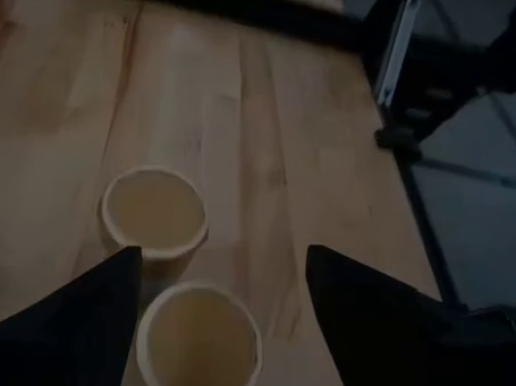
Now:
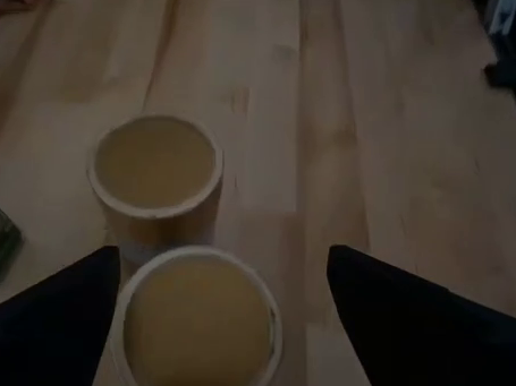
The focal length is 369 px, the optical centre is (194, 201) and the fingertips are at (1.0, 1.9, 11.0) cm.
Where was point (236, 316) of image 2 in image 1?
[228, 336]
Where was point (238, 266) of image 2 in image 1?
[229, 297]
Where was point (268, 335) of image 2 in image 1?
[252, 349]
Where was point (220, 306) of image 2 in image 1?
[216, 329]
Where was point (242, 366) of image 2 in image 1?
[235, 373]
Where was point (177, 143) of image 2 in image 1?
[172, 195]
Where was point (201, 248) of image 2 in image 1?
[199, 283]
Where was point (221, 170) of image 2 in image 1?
[208, 222]
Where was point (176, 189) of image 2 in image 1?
[174, 235]
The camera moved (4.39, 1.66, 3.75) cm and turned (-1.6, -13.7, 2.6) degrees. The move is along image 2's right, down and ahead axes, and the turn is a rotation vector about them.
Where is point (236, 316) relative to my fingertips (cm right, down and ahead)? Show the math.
Match in image 1: (228, 336)
Lens distortion: small
Corrected for the turn = (228, 336) rotated by (1.6, 13.7, -2.6) degrees = (326, 328)
Shift in x = 326 − 236 = 90 px
Pixels from centre = 326 − 194 = 132 px
Depth = (focal length × move right − pixels from centre × move ahead) ÷ shift = (369 × 4.39 − 132 × 3.75) ÷ 90 = (1619.91 − 495) ÷ 90 = 1124.91 ÷ 90 = 12.5 cm
Right of the camera = (x − centre x) × depth ÷ focal length = (236 − 194) × 12.5 ÷ 369 = 1.4 cm
Down from the camera = (y − centre y) × depth ÷ focal length = (316 − 201) × 12.5 ÷ 369 = 3.9 cm
Offset = (right, down, depth) − fingertips = (1.4, 3.9, 12.5) − (1.0, 1.9, 11.0) = (0.4, 2.0, 1.5) cm
Would the fingertips close on that exact spot? no
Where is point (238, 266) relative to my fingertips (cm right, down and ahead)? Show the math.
Match in image 1: (229, 297)
Lens distortion: small
Corrected for the turn = (229, 297) rotated by (1.6, 13.7, -2.6) degrees = (326, 287)
Shift in x = 326 − 238 = 88 px
Pixels from centre = 326 − 194 = 132 px
Depth = (focal length × move right − pixels from centre × move ahead) ÷ shift = (369 × 4.39 − 132 × 3.75) ÷ 88 = (1619.91 − 495) ÷ 88 = 1124.91 ÷ 88 = 12.8 cm
Right of the camera = (x − centre x) × depth ÷ focal length = (238 − 194) × 12.8 ÷ 369 = 1.5 cm
Down from the camera = (y − centre y) × depth ÷ focal length = (266 − 201) × 12.8 ÷ 369 = 2.3 cm
Offset = (right, down, depth) − fingertips = (1.5, 2.3, 12.8) − (1.0, 1.9, 11.0) = (0.5, 0.4, 1.8) cm
Would the fingertips close on that exact spot? no
